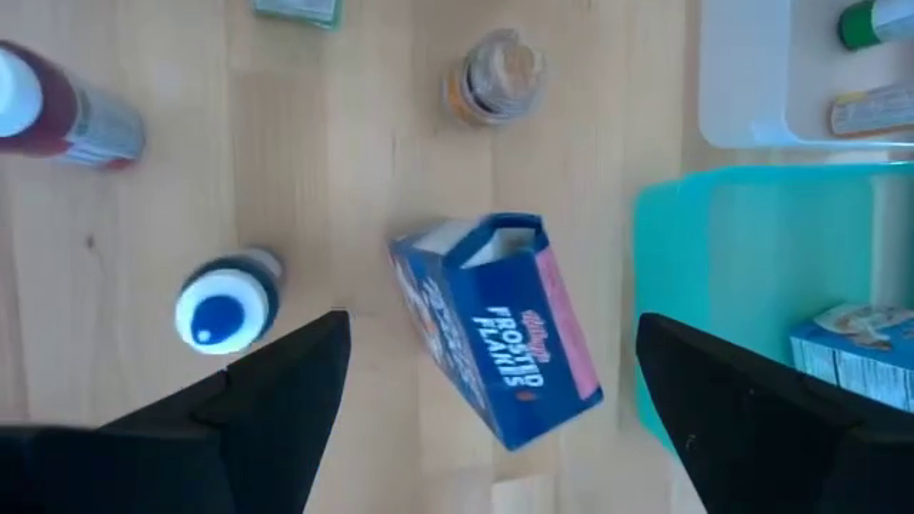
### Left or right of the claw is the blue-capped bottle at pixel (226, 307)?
Left

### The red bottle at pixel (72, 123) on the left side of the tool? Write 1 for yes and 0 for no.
1

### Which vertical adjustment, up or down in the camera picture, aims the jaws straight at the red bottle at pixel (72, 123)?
Up

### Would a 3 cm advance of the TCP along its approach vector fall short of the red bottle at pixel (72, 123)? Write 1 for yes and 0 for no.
1

